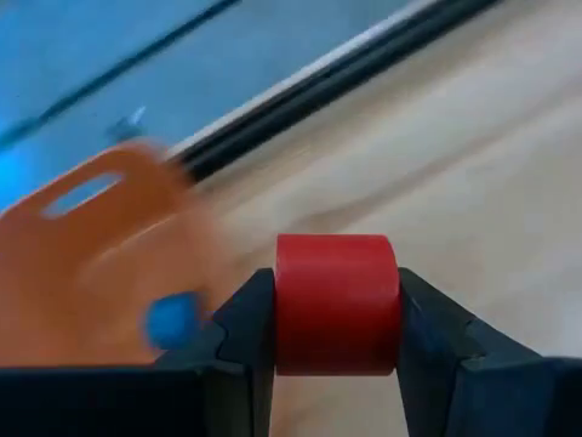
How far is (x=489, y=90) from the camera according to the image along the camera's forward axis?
280mm

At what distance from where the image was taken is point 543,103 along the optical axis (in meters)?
0.266

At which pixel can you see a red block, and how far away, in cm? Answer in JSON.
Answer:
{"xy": [336, 302], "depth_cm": 9.2}

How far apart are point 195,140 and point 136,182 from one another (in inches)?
2.75

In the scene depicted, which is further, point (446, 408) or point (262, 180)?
point (262, 180)

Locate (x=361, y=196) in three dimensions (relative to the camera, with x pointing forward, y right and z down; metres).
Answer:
(0.277, 0.050, -0.016)

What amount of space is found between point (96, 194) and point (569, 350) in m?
0.304

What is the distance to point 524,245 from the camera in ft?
0.783

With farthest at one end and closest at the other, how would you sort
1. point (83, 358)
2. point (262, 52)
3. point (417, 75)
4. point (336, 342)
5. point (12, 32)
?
point (12, 32), point (262, 52), point (417, 75), point (83, 358), point (336, 342)

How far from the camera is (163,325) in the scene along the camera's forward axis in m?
0.261

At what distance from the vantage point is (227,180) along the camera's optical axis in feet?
1.021

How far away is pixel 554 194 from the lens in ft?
0.801

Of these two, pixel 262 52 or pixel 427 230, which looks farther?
pixel 262 52

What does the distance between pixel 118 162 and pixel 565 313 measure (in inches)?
11.14

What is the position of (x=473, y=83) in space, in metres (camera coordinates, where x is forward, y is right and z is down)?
(0.285, 0.133, -0.099)

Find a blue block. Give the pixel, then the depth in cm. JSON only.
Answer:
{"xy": [172, 318], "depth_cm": 26.1}

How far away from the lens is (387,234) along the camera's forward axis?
0.863ft

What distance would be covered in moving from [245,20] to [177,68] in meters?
0.337

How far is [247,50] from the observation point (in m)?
1.528
